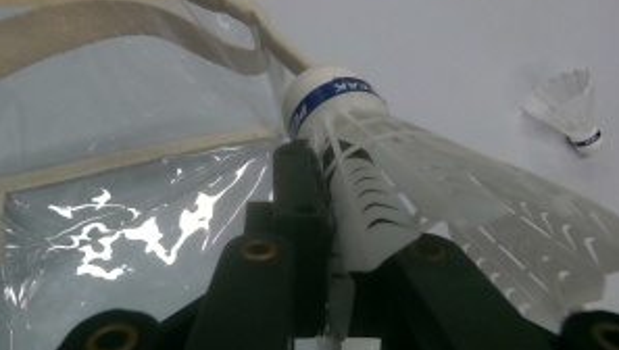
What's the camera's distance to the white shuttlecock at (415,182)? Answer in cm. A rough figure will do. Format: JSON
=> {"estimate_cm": 10}
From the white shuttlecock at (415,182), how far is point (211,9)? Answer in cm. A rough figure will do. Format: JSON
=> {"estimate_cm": 11}
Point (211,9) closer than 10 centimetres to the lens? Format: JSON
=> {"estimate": false}
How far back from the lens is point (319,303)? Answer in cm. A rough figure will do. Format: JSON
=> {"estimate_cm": 8}
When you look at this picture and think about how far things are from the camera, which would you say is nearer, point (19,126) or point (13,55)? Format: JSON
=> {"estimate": "point (13,55)"}
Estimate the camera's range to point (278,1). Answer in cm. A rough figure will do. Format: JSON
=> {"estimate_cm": 40}
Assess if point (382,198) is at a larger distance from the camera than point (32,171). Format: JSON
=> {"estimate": false}
